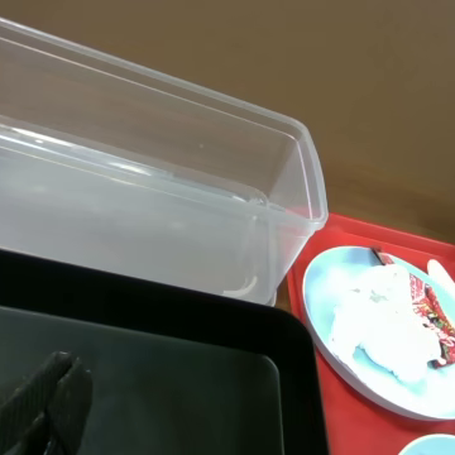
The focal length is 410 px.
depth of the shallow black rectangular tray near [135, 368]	10 inches
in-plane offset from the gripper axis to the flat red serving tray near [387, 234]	5 inches right; 6 inches down
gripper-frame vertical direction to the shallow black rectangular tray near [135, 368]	Down
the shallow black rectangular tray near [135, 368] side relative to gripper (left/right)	Left
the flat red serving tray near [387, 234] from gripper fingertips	17 inches
